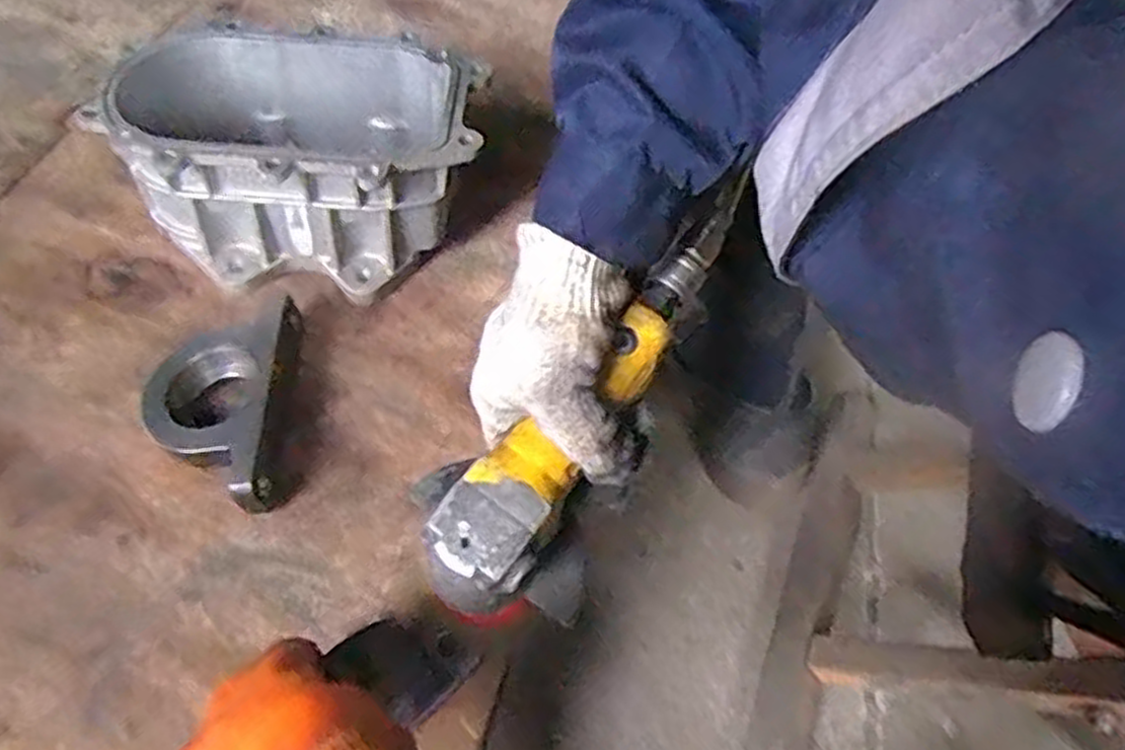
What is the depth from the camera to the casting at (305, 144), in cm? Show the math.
Opposite edges: (73, 120), (479, 152)
True size across the line of sight ≈ 31.4 cm
Size in the image = √((479 - 73)² + (152 - 120)²) = 407 px
Focal length ≈ 800 px
Depth = focal length · true size / size in the image = 800 · 31.4 / 407 = 61.7 cm
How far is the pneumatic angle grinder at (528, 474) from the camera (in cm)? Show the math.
Opposite edges: (743, 166), (560, 624)
True size across the line of sight ≈ 25.4 cm
Size in the image = √((743 - 560)² + (624 - 166)²) = 493 px
Depth = focal length · true size / size in the image = 800 · 25.4 / 493 = 41.2 cm
